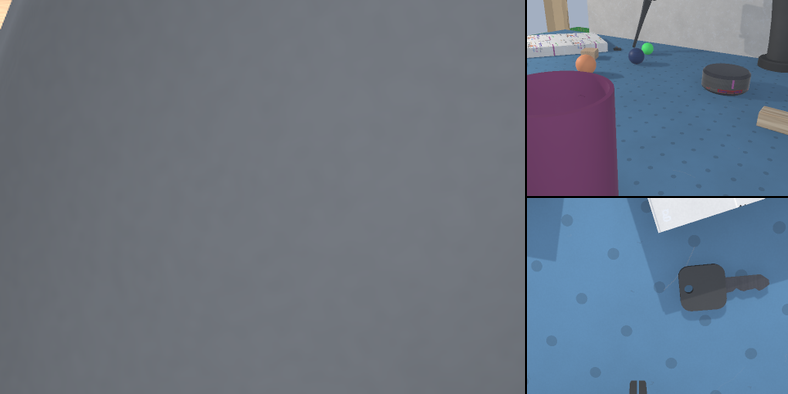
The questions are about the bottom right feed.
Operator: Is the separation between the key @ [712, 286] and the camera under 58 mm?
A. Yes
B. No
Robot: B.
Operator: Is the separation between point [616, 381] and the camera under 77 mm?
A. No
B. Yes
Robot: A.
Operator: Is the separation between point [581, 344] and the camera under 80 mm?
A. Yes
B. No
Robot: B.
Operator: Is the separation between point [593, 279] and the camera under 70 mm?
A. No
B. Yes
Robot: A.
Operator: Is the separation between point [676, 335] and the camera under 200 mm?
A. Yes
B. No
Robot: A.
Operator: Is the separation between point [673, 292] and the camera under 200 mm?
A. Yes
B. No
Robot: A.
